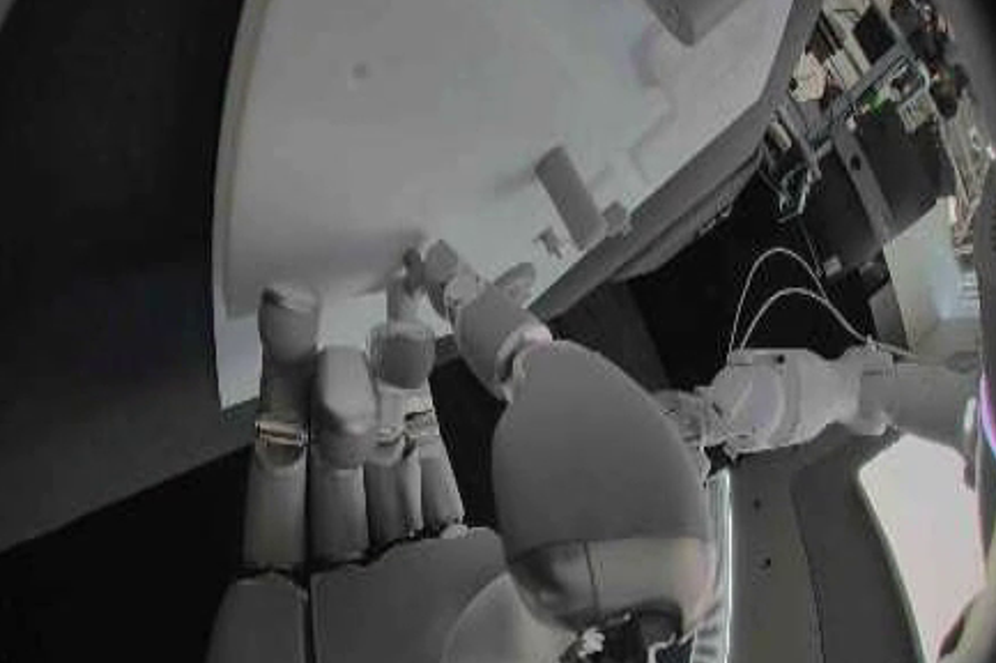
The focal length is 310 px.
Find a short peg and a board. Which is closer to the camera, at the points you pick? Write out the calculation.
Short peg: at (569, 192), depth ≈ 12.1 cm
Board: at (431, 35), depth ≈ 6.0 cm
Depths: 6.0 < 12.1
Answer: board
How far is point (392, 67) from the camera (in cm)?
6.2
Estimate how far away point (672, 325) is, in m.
2.95
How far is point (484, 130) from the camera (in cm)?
9.9
